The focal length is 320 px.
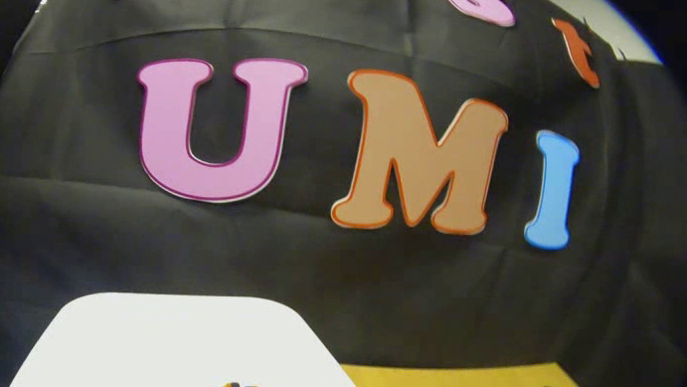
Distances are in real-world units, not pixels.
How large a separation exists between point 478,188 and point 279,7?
1.707 ft

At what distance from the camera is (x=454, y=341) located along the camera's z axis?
59.9 centimetres

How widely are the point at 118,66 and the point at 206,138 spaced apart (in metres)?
0.266

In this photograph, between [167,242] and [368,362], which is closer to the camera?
[167,242]

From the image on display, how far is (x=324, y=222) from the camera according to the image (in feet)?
1.725

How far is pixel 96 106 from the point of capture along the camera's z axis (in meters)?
0.450

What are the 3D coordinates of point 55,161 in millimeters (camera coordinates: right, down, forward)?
(-551, -106, 429)

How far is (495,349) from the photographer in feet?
1.997

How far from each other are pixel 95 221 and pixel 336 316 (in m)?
0.514

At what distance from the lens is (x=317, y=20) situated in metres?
0.507

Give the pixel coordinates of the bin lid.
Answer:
(165, 351)

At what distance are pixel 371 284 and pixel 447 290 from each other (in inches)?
6.48

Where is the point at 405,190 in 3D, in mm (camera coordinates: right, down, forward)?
(106, -8, 534)

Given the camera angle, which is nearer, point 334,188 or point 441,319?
point 334,188

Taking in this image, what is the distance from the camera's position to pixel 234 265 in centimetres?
51.5

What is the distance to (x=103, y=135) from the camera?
45.5 centimetres

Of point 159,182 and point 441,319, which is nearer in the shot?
point 159,182

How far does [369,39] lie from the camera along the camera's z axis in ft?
1.710
